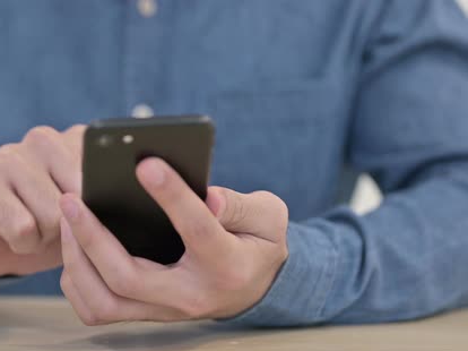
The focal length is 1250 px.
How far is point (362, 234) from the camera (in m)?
0.809
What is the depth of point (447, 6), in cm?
103.9
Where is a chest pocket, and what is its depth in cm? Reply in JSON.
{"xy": [282, 142], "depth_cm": 104.5}
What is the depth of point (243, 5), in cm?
104.1
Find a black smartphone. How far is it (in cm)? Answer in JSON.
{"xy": [124, 186], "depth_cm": 61.8}
